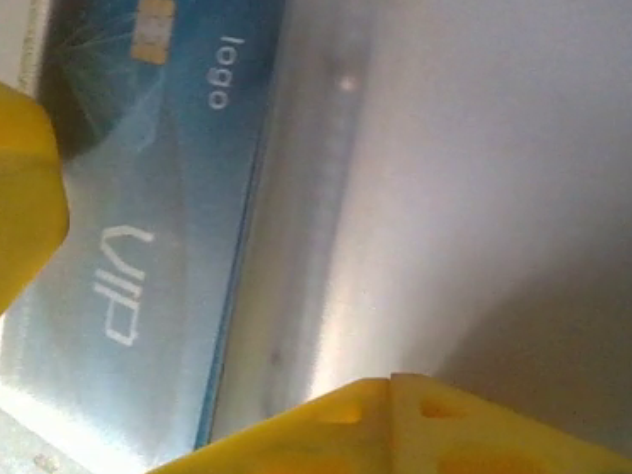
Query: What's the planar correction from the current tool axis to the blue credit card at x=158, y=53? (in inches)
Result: left: 1.5, up: 1.5
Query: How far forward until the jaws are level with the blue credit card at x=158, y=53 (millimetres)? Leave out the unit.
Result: 41
